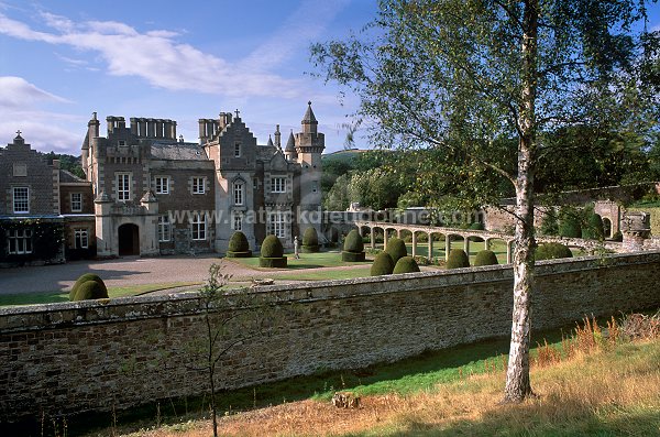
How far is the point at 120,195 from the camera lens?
105 feet

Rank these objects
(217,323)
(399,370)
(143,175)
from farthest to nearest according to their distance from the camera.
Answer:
(143,175), (399,370), (217,323)

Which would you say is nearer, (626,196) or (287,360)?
(626,196)

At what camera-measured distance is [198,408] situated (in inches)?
386

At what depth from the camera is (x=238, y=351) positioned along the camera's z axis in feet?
34.6

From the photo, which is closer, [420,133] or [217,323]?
[420,133]

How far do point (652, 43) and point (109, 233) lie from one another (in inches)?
1155

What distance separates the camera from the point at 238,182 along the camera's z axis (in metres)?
35.0

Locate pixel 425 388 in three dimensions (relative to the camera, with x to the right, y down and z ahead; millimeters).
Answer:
(1920, 3419, 10398)

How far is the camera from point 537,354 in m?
11.8

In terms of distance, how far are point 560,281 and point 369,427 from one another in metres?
9.65

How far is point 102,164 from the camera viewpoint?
103 ft

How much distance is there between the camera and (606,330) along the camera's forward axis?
1381 cm

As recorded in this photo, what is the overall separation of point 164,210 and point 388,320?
2459 centimetres

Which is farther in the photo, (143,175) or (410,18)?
(143,175)

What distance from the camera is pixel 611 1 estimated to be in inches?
296

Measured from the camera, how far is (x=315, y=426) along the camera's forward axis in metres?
8.19

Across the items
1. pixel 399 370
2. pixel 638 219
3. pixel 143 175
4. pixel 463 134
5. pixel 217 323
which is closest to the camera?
pixel 463 134

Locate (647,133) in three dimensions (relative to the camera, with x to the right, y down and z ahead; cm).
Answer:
(379, -101, 615)

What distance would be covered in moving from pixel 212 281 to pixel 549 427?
4761mm

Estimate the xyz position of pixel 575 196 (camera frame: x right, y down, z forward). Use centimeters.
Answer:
(402, -36, 842)

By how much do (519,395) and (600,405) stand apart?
1512 millimetres

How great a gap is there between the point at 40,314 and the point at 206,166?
26.9m
